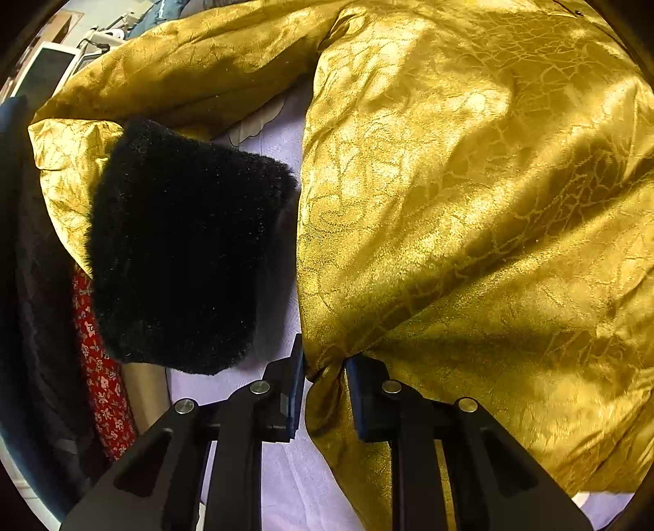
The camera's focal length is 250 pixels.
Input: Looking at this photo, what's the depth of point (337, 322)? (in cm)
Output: around 10.2 cm
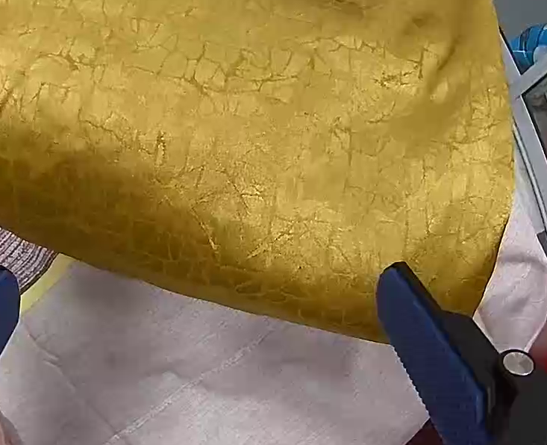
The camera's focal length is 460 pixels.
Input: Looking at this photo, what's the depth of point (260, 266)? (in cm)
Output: around 21.7 cm
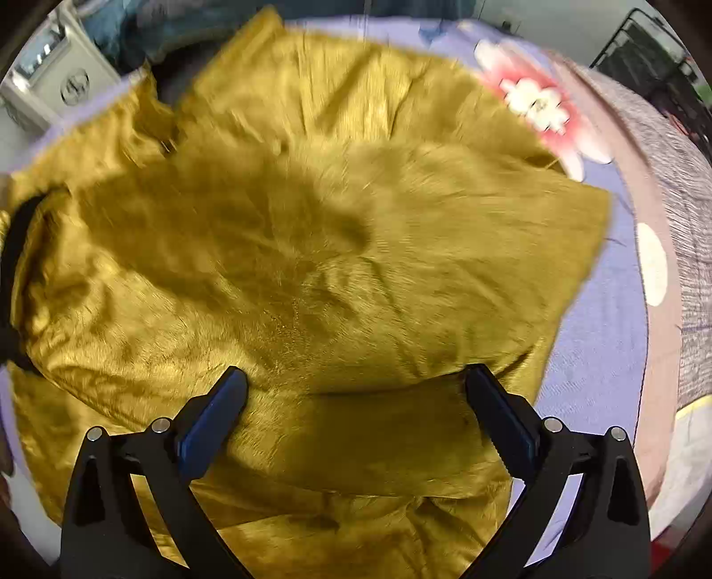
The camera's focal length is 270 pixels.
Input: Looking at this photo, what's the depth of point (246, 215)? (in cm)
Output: around 11.2 cm
